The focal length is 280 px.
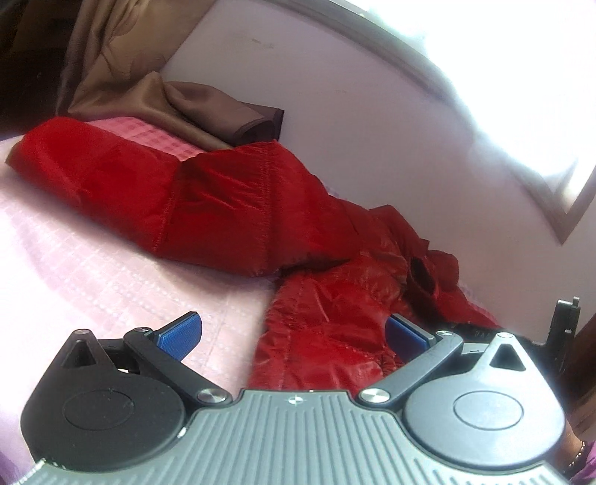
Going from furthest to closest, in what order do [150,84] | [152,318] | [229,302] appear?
[150,84], [229,302], [152,318]

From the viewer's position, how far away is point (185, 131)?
0.406m

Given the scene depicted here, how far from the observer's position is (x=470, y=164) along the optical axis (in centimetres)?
57.5

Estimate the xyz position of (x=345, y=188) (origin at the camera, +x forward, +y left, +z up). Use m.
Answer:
(0.659, -0.115, 0.130)

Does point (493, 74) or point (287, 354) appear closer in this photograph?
point (287, 354)

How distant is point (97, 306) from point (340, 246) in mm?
250

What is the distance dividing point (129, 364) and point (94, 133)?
260 millimetres

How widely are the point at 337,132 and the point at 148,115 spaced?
41.3 cm

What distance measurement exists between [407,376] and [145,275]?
18.7 cm

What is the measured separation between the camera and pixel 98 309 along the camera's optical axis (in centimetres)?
14.1

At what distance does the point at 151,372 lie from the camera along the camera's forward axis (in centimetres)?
7.0

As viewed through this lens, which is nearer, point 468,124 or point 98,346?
point 98,346

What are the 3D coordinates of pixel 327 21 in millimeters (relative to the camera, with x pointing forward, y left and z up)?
(499, -68, 519)

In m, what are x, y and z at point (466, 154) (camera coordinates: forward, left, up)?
(0.568, -0.413, 0.217)

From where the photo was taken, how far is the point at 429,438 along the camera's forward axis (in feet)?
0.135

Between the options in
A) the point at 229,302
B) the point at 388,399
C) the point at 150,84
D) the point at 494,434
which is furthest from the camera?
the point at 150,84

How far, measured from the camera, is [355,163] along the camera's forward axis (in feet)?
2.077

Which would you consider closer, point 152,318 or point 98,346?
point 98,346

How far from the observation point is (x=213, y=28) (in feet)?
1.721

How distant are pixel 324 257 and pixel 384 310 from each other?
8.3cm

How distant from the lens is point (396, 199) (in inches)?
25.52

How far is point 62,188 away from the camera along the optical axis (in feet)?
0.572

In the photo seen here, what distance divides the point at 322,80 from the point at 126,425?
0.674 metres
